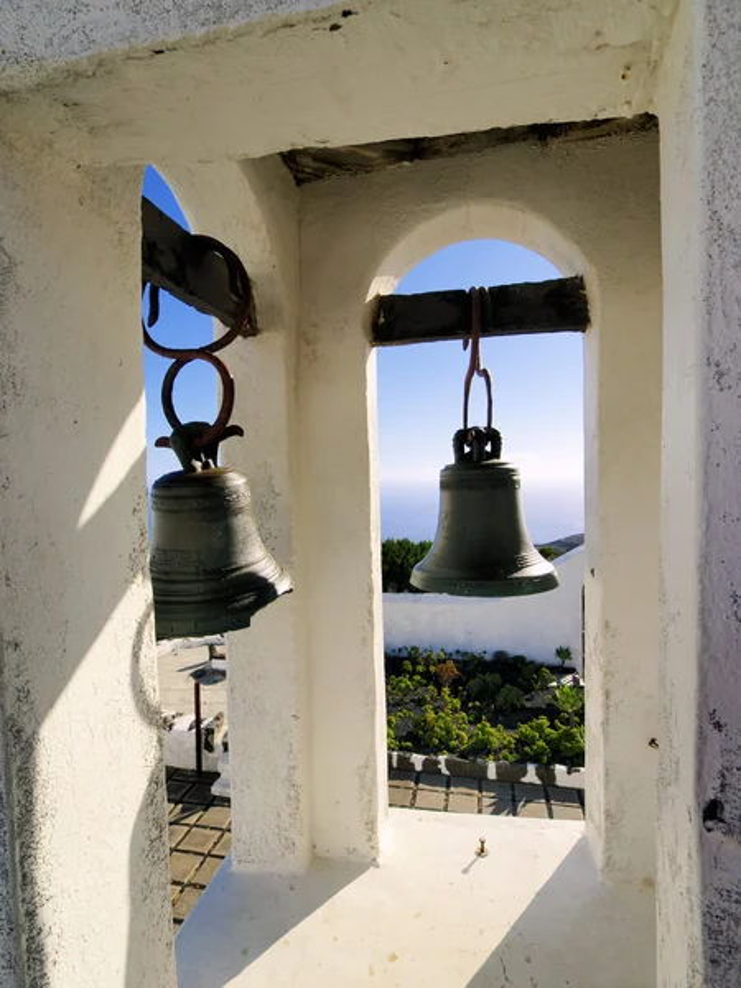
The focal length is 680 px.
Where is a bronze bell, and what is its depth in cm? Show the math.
Pixel: (208, 555)
Edge pixels: (198, 470), (218, 633)
Size in the image = √((218 − 198)² + (633 − 470)²) = 164 px
Actual size ≈ 35.2 cm
Distance from the camera = focal length × actual size ÷ size in the image = 680 × 35.2 ÷ 164 = 146.0 cm
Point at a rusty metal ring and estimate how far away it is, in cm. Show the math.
Pixel: (224, 397)
Edge pixels: (186, 351), (213, 442)
Size in the image = √((213 − 186)² + (442 − 351)²) = 95 px
Actual size ≈ 20.5 cm
Distance from the camera = focal length × actual size ÷ size in the image = 680 × 20.5 ÷ 95 = 146.7 cm
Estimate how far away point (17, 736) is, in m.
0.92
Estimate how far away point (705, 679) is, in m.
0.80
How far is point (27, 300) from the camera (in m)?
0.96
